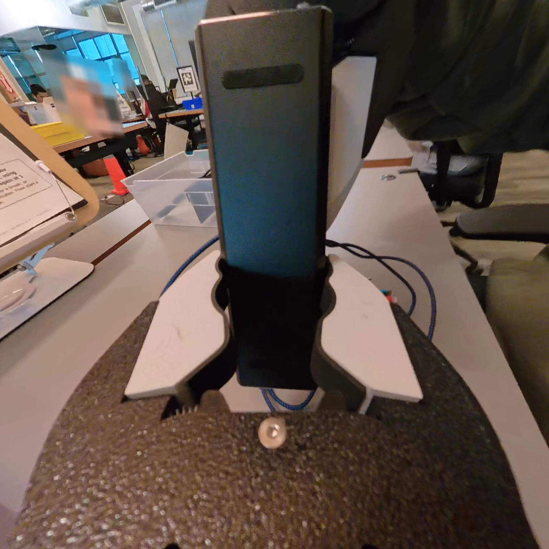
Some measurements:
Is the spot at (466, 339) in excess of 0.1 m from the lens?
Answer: Yep
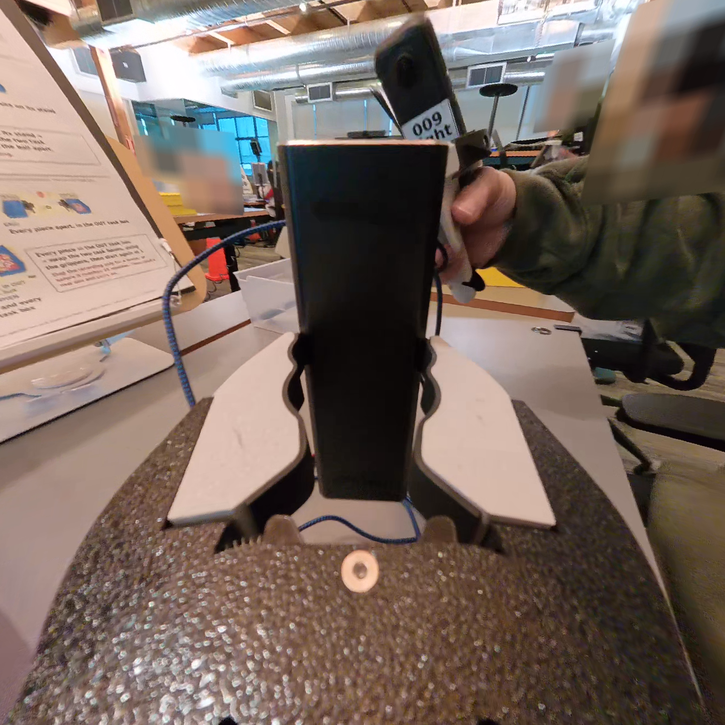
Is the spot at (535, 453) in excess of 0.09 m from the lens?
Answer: Nope
